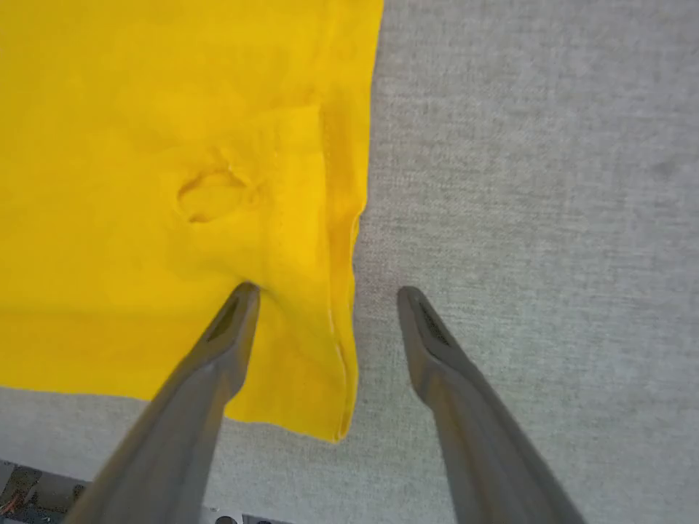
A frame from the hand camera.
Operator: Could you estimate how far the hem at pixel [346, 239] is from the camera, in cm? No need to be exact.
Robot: 10 cm.
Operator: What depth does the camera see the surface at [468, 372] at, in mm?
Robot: 78 mm.
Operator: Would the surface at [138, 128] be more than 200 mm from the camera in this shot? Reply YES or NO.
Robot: NO.
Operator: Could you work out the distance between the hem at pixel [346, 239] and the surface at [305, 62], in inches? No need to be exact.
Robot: 2 in.
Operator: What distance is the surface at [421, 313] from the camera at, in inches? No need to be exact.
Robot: 4 in.
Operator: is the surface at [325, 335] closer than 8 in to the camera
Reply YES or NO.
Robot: YES.
